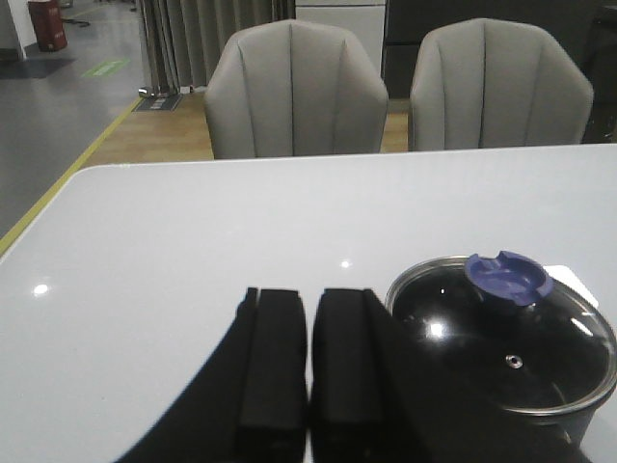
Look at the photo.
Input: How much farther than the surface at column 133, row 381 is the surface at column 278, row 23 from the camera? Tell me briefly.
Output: 877 millimeters, approximately.
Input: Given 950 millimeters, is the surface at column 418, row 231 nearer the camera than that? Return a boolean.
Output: true
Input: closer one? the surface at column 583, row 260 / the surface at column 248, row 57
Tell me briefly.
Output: The surface at column 583, row 260 is nearer the lens.
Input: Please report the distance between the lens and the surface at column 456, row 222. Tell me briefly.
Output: 679 millimeters or so.
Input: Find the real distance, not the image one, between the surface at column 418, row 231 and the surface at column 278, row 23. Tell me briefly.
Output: Around 888 millimeters, point to point.
